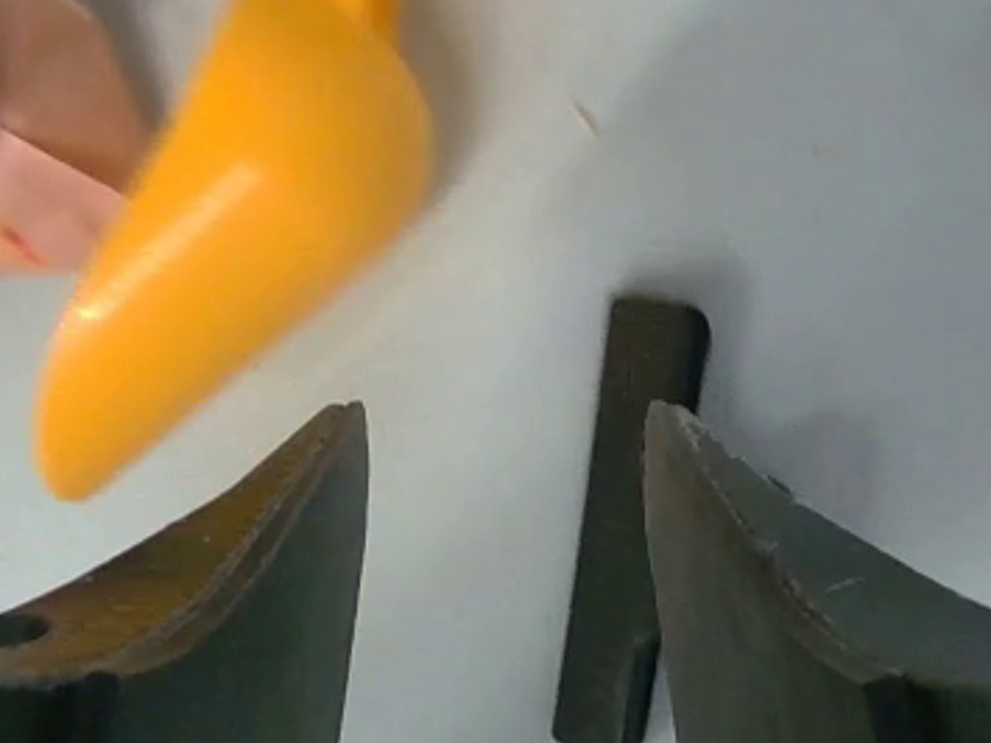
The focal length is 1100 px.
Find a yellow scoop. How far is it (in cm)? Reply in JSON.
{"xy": [291, 163], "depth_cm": 19.9}
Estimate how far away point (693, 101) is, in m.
0.220
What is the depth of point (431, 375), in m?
0.247
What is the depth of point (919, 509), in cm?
21.1
